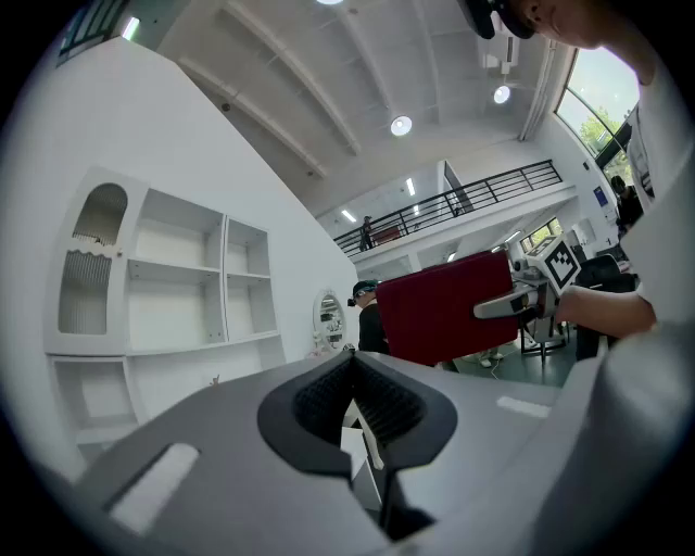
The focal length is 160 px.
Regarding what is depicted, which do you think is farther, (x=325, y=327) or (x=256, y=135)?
(x=256, y=135)

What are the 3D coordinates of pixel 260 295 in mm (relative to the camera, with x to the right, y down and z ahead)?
(-528, 117, 900)

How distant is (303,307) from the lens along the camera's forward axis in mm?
1399

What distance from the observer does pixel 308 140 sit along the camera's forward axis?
3462mm

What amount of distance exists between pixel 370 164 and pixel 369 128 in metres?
1.101

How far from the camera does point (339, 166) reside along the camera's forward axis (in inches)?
171.47

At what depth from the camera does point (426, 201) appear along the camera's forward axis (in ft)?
14.204

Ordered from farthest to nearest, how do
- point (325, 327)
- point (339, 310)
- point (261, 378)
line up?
point (339, 310) → point (325, 327) → point (261, 378)

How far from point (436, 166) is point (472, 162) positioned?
129.7 centimetres

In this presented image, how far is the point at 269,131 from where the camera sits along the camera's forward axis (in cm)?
289.4

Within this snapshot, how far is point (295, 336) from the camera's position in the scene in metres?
1.219

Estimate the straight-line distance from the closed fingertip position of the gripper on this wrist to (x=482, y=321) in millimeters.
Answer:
228

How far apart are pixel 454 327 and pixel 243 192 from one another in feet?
4.975

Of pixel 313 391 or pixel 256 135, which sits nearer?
pixel 313 391

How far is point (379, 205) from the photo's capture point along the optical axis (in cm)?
566.0

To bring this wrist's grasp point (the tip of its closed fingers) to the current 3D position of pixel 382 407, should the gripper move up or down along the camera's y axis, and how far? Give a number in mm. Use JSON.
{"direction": "down", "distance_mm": 21}

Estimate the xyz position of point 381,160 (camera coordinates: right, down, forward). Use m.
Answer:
(0.957, -3.423, 4.186)

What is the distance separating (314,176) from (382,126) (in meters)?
2.376

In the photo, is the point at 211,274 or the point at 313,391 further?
the point at 211,274

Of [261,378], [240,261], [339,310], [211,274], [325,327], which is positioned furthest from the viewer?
[339,310]

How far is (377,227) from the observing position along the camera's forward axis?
4841mm

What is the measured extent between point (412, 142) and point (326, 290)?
4785mm

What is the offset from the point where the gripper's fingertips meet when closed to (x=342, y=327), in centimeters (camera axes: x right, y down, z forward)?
(-8.3, 53.9, 173.4)

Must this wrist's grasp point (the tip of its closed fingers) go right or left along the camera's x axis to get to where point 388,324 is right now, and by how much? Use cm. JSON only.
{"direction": "right", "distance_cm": 5.7}

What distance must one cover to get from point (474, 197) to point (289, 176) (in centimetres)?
536.1

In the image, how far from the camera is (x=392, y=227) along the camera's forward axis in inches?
182.23

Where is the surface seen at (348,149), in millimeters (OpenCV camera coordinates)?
(-30, -3533, 3884)
